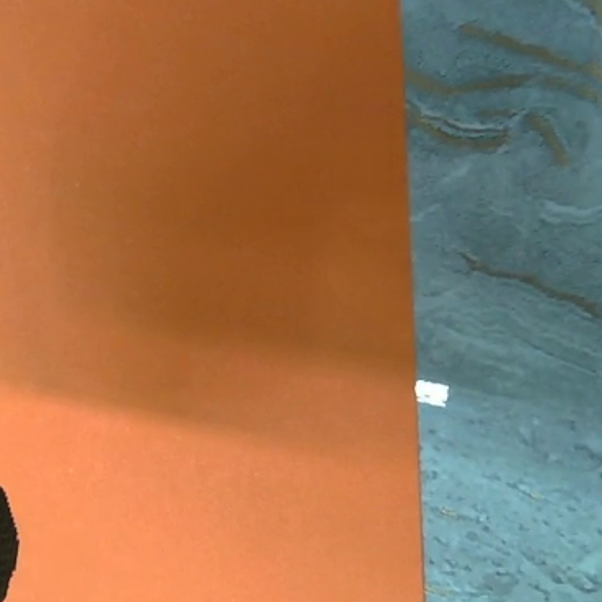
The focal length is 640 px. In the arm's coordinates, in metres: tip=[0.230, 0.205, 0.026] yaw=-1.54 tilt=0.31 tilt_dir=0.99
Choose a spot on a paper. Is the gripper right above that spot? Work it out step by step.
Paper: at (149, 253)
Spot straight below the gripper: (342, 454)
Offset right in the picture ≈ -0.032 m
Offset up in the picture ≈ 0.035 m
Picture right, in the arm's axes = (cos(yaw), sin(yaw)) = (cos(-1.54), sin(-1.54)) = (0.031, -1.000)
Picture up, in the arm's axes = (-sin(yaw), cos(yaw)) = (1.000, 0.031)
Move = offset right * picture right + offset up * picture up = -0.032 * (0.031, -1.000) + 0.035 * (1.000, 0.031) = (0.034, 0.033) m
Goal = tip + move = (0.230, 0.205) + (0.034, 0.033) = (0.264, 0.238) m
Length of the move = sqrt(0.034^2 + 0.033^2) = 0.047 m
Lined up (within 0.02 m)? 0.047 >= 0.02, so no
